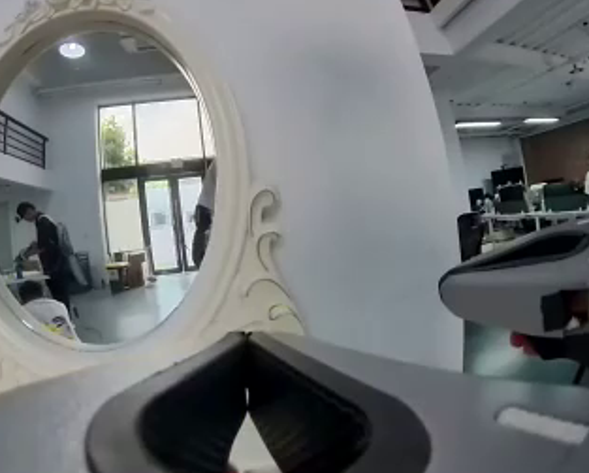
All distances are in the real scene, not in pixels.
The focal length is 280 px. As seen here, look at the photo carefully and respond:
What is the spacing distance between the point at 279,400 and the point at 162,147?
41.7 centimetres

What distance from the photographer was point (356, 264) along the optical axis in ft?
1.617

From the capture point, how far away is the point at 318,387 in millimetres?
77

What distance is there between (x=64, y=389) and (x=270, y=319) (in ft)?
1.215

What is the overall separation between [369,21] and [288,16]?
173mm

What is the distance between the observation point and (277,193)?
41.0 centimetres

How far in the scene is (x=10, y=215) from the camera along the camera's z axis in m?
0.344

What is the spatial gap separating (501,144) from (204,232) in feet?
21.536

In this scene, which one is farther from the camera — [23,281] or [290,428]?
[23,281]

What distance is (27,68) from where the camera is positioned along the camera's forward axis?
0.321 meters

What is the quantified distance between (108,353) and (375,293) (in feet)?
1.466

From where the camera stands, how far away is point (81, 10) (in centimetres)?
30.0

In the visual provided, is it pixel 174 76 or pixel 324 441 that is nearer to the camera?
pixel 324 441

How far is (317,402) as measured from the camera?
0.252ft

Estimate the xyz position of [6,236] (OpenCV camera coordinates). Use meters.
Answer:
(-0.489, 0.017, 0.342)

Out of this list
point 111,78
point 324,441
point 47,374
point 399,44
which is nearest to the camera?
point 324,441

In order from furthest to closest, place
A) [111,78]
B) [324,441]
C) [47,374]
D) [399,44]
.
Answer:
[399,44] > [111,78] > [47,374] > [324,441]

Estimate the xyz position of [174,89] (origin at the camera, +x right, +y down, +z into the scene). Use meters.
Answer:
(-0.190, -0.236, 0.390)

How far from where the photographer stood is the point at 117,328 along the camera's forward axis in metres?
0.384

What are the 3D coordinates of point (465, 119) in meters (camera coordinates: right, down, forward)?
(2.938, -1.853, 4.288)

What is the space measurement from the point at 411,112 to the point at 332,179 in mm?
223

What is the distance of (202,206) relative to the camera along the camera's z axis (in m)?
0.405
